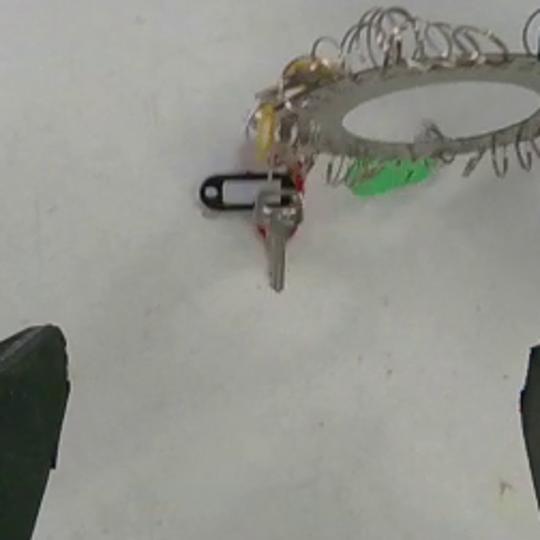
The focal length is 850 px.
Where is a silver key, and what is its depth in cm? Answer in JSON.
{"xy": [277, 213], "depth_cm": 44.8}
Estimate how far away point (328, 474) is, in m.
0.409
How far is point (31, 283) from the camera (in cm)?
39.2
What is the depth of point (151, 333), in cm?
40.5
